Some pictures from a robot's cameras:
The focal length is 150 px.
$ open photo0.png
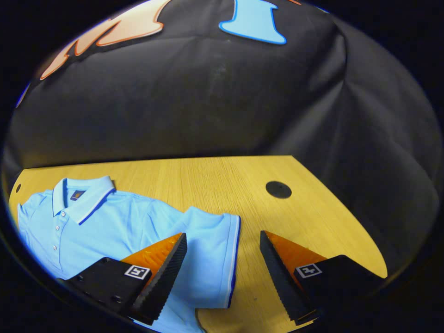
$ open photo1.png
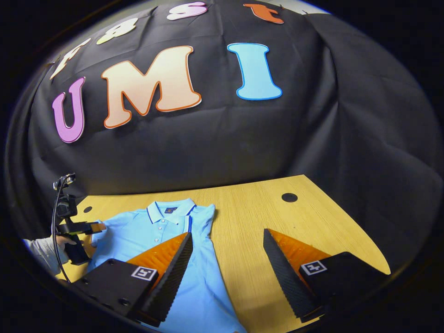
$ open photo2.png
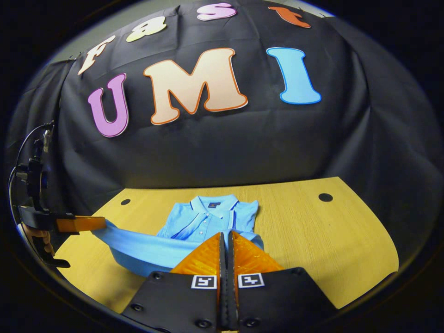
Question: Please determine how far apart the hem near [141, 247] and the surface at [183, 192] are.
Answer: ~473 millimetres

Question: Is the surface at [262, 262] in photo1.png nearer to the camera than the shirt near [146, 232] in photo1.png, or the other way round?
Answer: the surface at [262, 262] in photo1.png

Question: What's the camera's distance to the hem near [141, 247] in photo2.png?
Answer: ~140 millimetres

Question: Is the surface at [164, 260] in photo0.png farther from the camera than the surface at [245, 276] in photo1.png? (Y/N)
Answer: N

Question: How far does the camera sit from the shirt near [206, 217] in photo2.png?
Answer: ~430 millimetres

